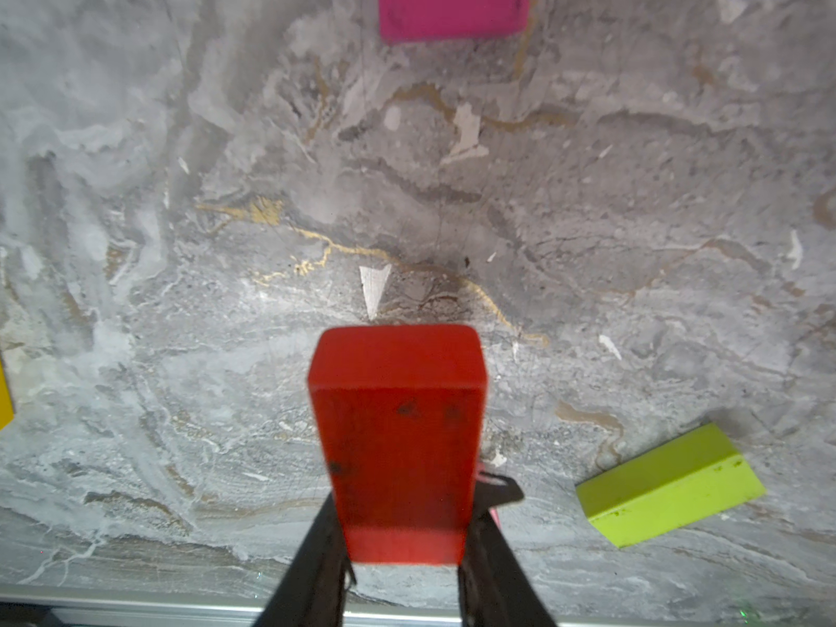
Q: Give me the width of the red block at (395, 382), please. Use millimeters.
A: 27
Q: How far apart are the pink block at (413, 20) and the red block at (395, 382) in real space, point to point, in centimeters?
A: 6.3
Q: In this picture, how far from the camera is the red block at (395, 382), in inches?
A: 2.1
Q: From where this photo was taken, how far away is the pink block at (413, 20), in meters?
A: 0.067
